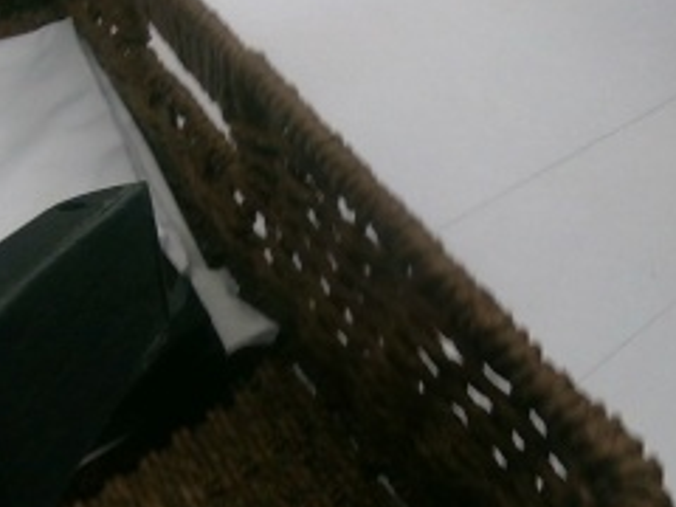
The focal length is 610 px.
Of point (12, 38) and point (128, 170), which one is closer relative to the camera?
point (128, 170)

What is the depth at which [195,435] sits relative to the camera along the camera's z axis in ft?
0.719

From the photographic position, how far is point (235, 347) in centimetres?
23.7

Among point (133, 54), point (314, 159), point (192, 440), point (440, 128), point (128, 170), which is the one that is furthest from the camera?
point (440, 128)

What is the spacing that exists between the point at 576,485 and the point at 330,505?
0.114 metres

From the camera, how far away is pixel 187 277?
0.253 meters

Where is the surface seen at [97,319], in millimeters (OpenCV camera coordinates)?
(-28, 8, 78)

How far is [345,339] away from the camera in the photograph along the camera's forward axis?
0.585ft

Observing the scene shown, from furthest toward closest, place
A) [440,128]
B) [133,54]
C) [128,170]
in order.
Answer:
[440,128]
[128,170]
[133,54]

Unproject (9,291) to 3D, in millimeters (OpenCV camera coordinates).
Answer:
(-32, 4, 65)

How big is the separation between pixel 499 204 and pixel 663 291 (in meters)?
0.087

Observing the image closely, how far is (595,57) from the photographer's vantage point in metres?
0.362

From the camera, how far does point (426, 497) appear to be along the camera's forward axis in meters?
0.184

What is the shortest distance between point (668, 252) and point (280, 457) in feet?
0.665

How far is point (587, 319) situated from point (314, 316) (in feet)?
0.434

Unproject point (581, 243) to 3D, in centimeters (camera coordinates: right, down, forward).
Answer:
(11.6, -0.5, 27.8)

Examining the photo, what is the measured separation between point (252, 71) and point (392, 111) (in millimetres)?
171

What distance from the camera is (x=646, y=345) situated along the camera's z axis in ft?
0.812

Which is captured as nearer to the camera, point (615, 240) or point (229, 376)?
point (229, 376)

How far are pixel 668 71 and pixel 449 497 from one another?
1.045 feet

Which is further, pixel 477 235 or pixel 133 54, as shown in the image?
pixel 477 235

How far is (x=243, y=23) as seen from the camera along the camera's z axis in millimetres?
365

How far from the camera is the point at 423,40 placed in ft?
1.192
